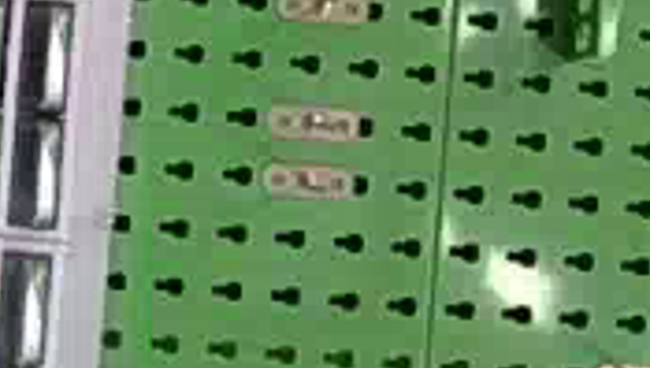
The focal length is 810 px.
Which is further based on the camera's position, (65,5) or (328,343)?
(328,343)

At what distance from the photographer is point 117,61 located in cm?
71.4

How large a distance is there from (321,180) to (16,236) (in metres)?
0.29

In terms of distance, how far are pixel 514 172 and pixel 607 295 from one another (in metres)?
0.15

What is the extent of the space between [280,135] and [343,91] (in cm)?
7.4

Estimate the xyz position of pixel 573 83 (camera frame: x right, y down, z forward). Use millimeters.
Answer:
(239, -98, 777)

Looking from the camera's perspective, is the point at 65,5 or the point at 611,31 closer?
the point at 65,5

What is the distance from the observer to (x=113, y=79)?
711 mm

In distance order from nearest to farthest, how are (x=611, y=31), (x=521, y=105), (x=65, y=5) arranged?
(x=65, y=5), (x=611, y=31), (x=521, y=105)

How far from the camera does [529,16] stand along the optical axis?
2.512 ft

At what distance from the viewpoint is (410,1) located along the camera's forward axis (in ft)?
2.50

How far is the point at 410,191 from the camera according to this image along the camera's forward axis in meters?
0.79

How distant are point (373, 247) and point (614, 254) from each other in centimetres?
23.4

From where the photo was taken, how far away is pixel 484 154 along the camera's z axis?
0.78m

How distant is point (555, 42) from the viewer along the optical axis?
76.7 cm

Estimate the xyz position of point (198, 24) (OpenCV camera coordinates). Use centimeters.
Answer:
(-12.2, -15.3, 75.3)

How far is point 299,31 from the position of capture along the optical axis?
2.487ft

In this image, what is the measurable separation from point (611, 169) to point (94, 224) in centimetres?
48.6

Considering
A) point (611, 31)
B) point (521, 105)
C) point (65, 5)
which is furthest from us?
point (521, 105)

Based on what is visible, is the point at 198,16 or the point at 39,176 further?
the point at 198,16

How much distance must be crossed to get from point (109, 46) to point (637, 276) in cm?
54.3

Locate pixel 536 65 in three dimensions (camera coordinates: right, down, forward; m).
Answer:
(0.202, -0.116, 0.773)

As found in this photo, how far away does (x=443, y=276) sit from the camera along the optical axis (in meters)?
0.79
